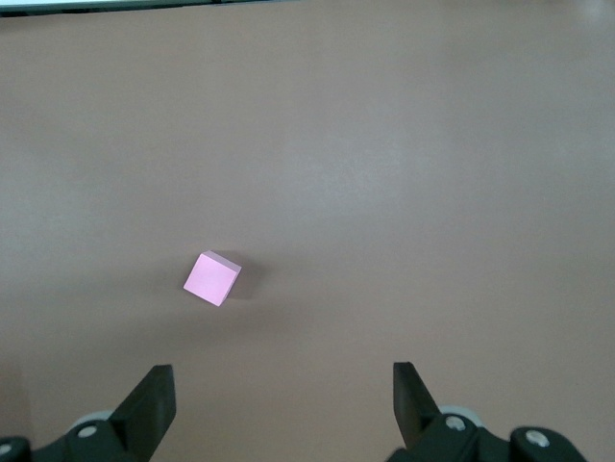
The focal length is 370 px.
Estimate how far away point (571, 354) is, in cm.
66.6
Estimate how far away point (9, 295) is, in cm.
61.1
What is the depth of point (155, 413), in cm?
13.0
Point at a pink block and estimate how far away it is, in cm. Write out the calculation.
Position in the image: (212, 278)
Endpoints: (201, 298), (222, 258)
Size in pixels = √((222 − 201)² + (298 − 258)²) = 45 px
Physical size ≈ 6.8 cm
Distance from the camera = focal length × physical size ÷ size in pixels = 370 × 6.8 ÷ 45 = 55.9 cm
